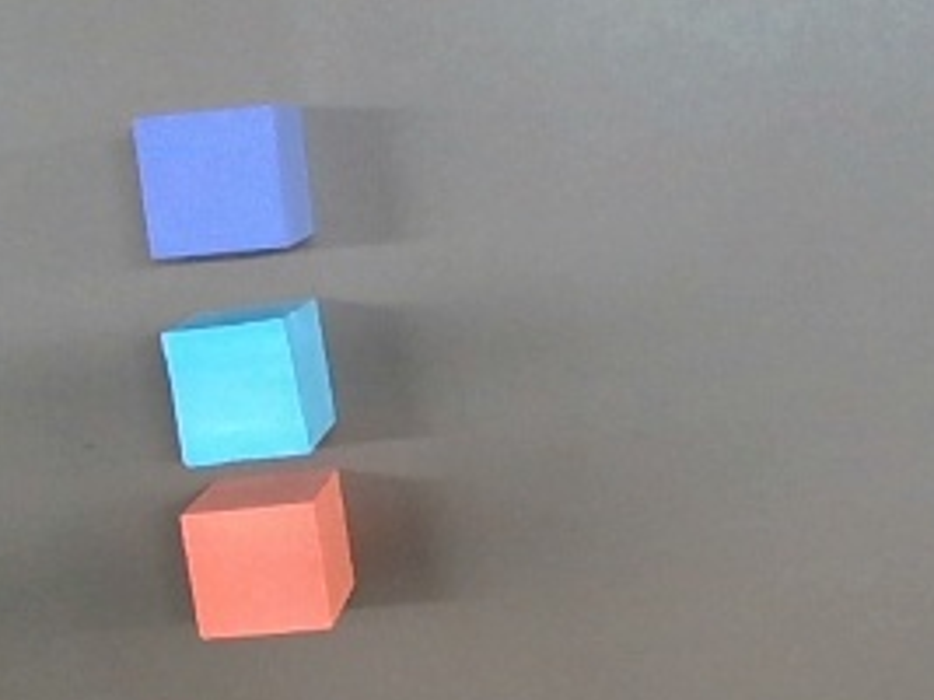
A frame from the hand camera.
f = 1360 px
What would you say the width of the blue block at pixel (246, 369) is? 0.068 m
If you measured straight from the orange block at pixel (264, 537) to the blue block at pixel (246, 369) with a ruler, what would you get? 0.078 m
